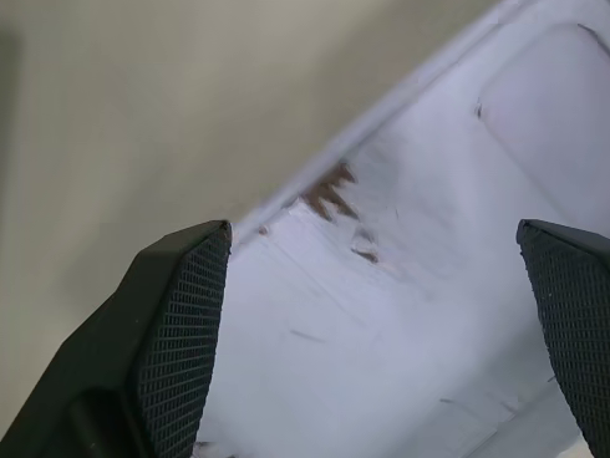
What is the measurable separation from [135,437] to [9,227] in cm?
10.1

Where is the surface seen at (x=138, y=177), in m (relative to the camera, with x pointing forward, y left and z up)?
(0.134, 0.045, 0.014)

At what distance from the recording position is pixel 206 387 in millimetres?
89

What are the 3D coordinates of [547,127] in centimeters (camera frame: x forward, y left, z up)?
(13.0, -6.7, 2.8)

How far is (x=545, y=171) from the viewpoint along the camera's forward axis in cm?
13.1

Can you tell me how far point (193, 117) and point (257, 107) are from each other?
0.057ft

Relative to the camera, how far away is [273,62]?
12.8 centimetres

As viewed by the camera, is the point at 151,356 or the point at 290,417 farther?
the point at 290,417

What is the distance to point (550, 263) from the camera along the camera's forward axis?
3.52 inches

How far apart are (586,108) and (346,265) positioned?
79 millimetres

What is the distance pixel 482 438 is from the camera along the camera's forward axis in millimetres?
136

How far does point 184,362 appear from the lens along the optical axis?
0.08 metres

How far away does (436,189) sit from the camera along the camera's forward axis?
133mm

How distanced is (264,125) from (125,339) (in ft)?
0.26

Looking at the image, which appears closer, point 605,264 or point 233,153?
point 605,264

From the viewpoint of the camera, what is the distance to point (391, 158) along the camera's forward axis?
13.2 cm

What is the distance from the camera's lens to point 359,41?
12.5 centimetres

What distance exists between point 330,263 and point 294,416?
44mm

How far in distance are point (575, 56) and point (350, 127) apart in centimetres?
6.5

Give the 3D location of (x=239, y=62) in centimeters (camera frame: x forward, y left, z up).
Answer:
(12.9, 1.7, 4.4)
